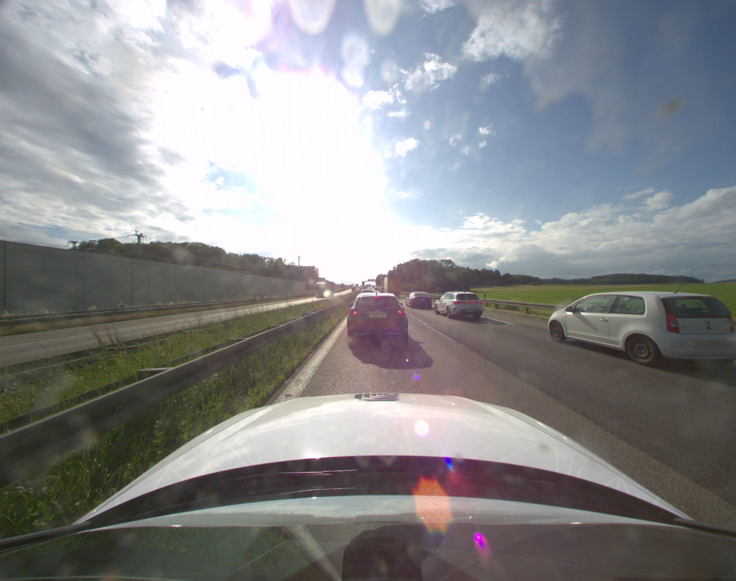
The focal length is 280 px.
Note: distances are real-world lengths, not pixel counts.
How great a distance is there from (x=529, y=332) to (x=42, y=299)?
32.7m

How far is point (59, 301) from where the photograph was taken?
22.1 meters

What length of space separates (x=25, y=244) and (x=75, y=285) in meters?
4.37

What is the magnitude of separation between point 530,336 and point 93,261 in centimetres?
3462

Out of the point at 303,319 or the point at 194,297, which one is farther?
the point at 194,297

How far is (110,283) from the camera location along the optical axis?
26.6m

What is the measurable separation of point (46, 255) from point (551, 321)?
110ft

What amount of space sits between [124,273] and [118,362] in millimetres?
32171

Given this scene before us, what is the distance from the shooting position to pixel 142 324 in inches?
674

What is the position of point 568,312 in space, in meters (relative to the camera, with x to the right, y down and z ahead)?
(5.31, 0.63, 7.49)

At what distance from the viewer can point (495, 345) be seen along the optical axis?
744 centimetres

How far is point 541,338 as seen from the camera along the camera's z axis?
8.41 m

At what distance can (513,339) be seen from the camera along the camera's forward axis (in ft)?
27.4

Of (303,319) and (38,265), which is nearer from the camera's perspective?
(303,319)

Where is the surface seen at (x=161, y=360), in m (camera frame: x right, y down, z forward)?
(-2.84, 0.95, 3.70)

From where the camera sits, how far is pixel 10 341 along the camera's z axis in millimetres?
11934

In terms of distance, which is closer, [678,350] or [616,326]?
[678,350]

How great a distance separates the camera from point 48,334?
1400cm

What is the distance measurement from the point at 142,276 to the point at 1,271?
11.6 metres

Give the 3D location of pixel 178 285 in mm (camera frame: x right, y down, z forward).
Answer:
(-25462, -407, 36065)

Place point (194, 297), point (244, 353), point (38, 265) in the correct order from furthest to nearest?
1. point (194, 297)
2. point (38, 265)
3. point (244, 353)

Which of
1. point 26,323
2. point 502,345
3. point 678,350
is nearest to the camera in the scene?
point 678,350

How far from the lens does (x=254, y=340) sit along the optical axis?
499 cm
